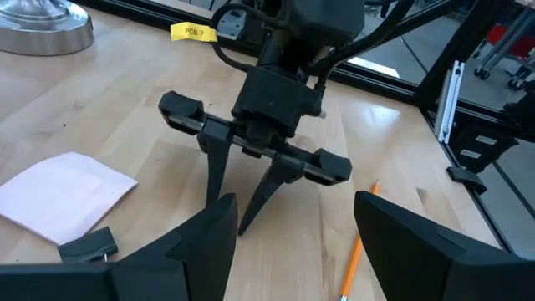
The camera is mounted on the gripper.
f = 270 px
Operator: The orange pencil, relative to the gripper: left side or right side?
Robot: From what I can see, right.
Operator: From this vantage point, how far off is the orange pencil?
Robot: I'd estimate 9.5 in.
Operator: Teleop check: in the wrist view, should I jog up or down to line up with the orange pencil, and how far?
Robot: Offset is 5.0 in down.
